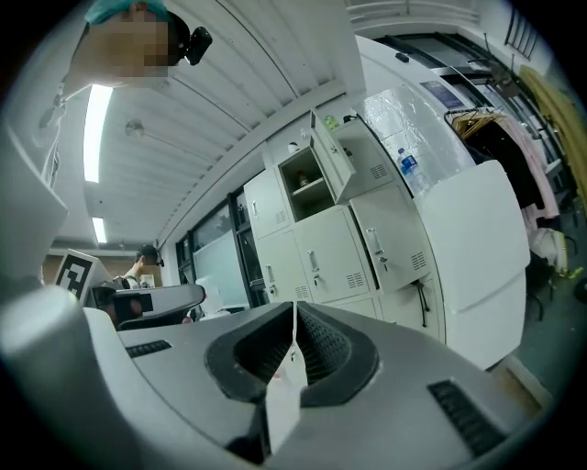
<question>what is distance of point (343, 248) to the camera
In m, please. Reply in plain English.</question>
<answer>0.63 m, roughly.</answer>
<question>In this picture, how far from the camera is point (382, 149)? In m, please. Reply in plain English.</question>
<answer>Depth: 0.56 m.</answer>
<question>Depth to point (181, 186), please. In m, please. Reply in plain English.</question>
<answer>1.92 m or so.</answer>
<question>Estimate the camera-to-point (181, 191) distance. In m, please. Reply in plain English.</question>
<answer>Point (181, 191) sits about 2.02 m away.</answer>
